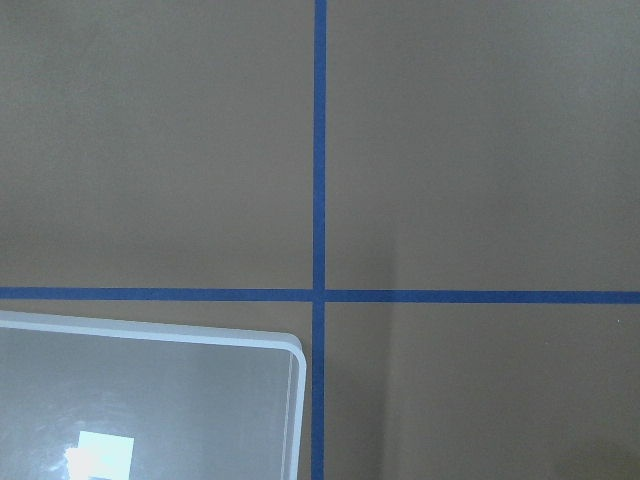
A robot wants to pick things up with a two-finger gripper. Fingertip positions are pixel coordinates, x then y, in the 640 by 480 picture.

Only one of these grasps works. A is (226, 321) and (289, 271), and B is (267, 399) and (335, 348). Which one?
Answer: B

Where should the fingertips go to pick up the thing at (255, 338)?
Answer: [[281, 376], [322, 345]]

